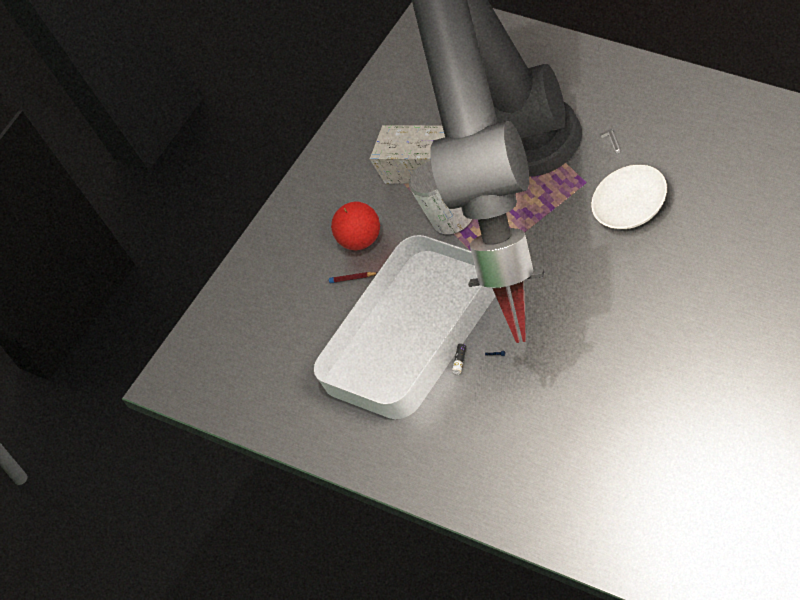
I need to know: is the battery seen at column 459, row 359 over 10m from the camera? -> No
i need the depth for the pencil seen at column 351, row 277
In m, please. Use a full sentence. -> From the look of it, the pencil seen at column 351, row 277 is 5.55m from the camera.
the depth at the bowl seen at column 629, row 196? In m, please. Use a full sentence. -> The bowl seen at column 629, row 196 has a depth from the camera of 5.42m.
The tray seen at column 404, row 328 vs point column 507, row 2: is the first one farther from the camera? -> No
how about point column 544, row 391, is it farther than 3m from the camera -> Yes
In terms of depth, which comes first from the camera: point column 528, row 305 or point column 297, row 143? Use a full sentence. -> Checking point column 528, row 305 against point column 297, row 143, the one with less depth is point column 528, row 305.
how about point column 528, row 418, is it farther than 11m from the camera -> No
